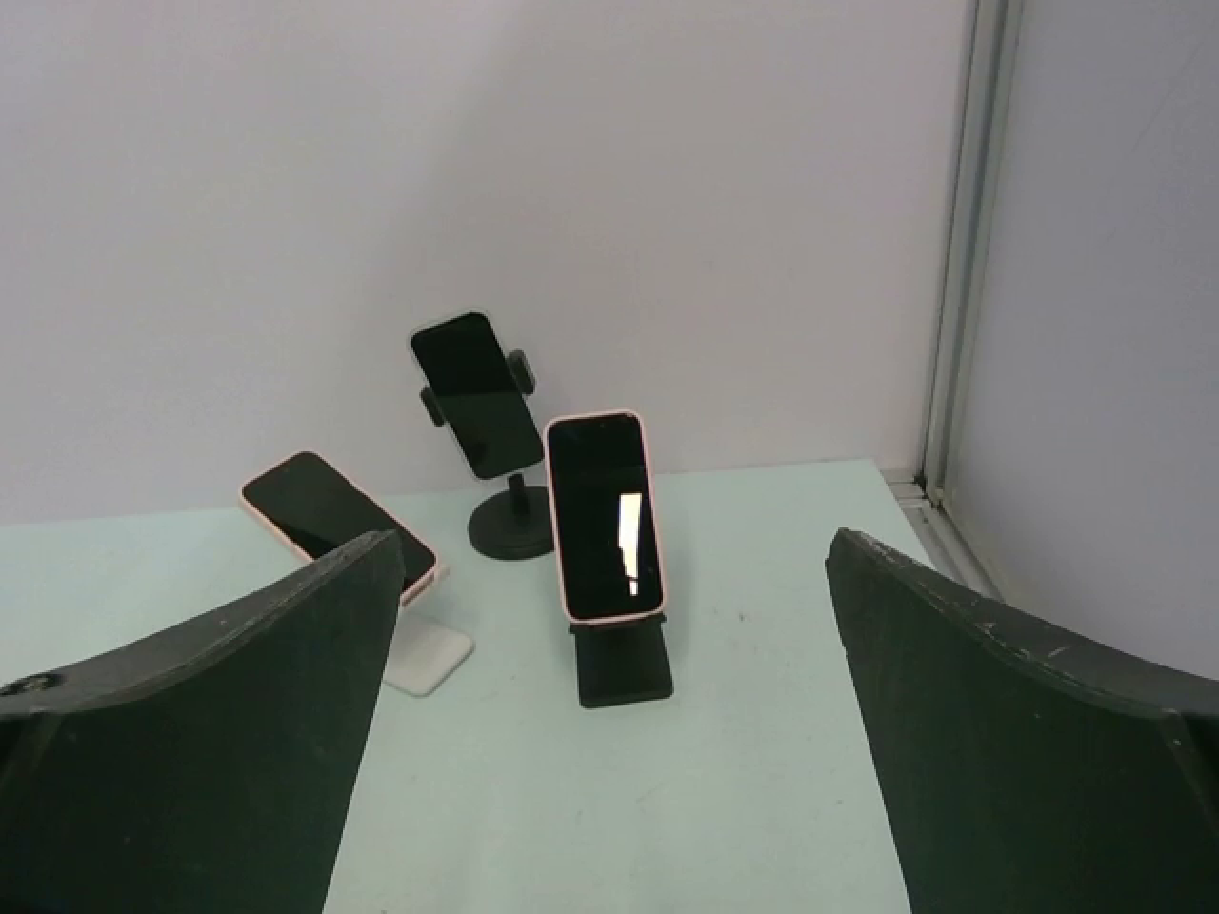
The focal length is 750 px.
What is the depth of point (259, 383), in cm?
76.9
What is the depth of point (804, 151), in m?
0.650
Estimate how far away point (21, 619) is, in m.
0.693
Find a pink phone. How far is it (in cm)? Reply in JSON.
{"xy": [311, 505], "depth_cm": 56.5}
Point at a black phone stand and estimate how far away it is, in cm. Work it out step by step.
Location: (619, 657)
Endpoints: (577, 667), (667, 655)
Apparent span = sqrt((667 - 577)^2 + (667 - 655)^2) = 91 px
Actual span ≈ 7.0 cm
Depth = focal length * actual span / apparent span = 750 * 7.0 / 91 = 57.7 cm
